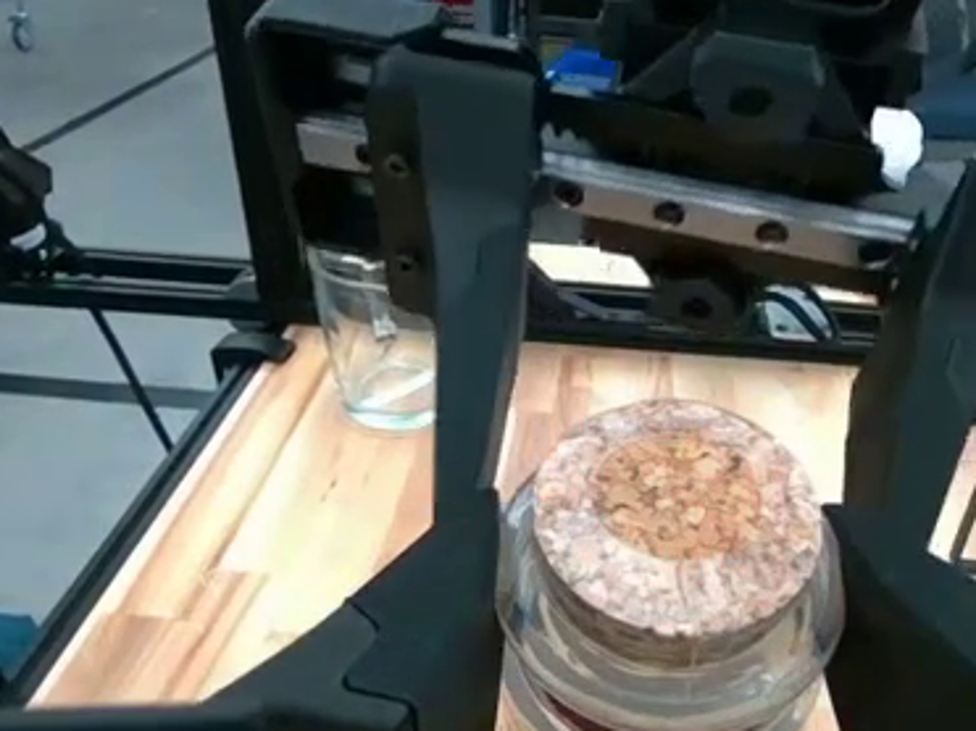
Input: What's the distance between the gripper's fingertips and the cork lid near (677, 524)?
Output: roughly 23 millimeters
